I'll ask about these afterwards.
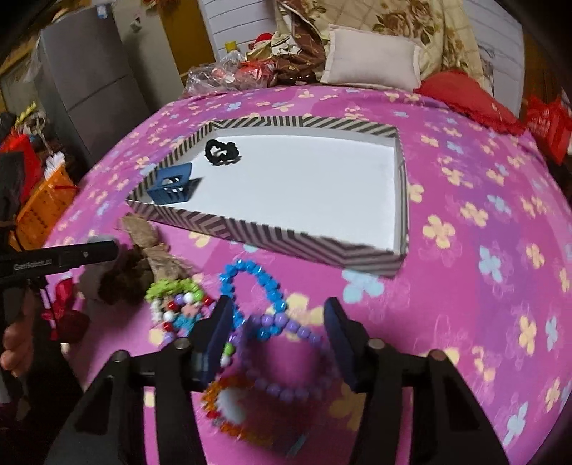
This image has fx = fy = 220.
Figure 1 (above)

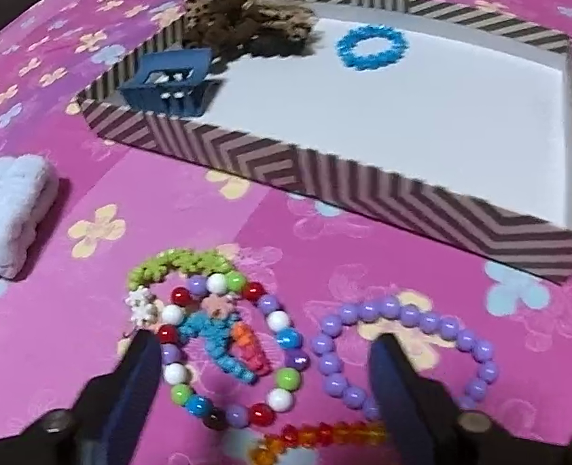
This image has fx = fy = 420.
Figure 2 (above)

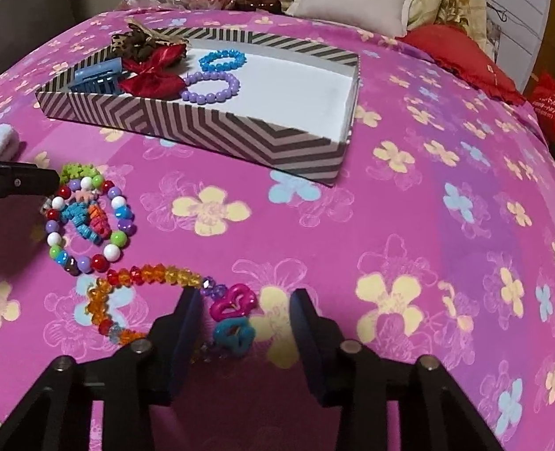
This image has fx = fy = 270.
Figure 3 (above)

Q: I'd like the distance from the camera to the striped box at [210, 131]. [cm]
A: 17.4
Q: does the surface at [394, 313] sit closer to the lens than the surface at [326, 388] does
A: No
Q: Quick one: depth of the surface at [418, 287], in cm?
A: 14.5
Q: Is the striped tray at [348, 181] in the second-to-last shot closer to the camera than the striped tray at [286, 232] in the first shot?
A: No
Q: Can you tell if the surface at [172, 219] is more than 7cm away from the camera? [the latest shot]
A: Yes
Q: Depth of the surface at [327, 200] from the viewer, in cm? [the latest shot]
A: 17.6
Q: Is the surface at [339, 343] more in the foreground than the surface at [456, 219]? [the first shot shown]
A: Yes
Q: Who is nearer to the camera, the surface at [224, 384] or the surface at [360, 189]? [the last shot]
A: surface at [224, 384]
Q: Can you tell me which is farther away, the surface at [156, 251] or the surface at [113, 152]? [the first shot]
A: surface at [113, 152]
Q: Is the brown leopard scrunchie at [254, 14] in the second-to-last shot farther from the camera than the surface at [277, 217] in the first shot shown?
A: Yes
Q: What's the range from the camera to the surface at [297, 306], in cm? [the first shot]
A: 16.3
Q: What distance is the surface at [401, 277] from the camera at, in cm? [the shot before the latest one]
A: 18.9
